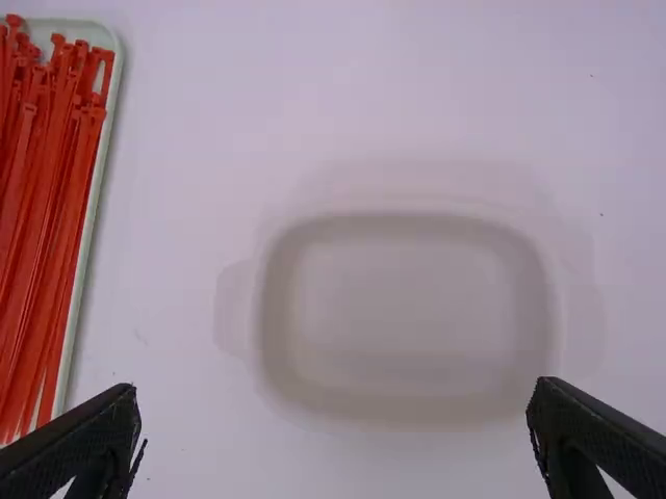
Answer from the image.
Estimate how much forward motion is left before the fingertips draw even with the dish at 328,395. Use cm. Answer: 14.7 centimeters
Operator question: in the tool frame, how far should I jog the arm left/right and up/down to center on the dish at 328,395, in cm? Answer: 0.6 centimeters left / 14.4 centimeters down
